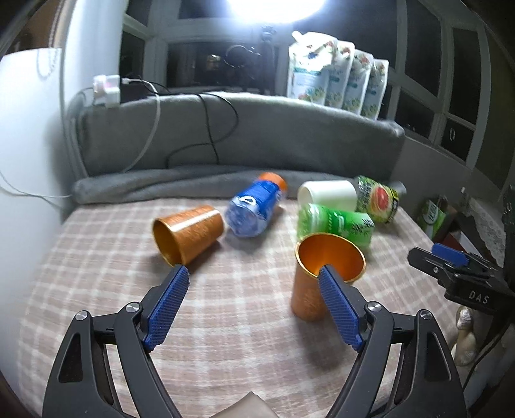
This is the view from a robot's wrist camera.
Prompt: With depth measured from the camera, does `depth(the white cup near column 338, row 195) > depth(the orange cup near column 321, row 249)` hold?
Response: yes

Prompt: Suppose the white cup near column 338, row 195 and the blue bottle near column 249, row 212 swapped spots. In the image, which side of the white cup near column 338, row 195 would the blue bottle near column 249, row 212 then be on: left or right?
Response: right

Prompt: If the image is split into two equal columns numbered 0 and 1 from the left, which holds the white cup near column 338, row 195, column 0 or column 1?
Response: column 1

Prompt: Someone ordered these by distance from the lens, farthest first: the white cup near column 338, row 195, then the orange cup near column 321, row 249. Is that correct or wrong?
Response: correct

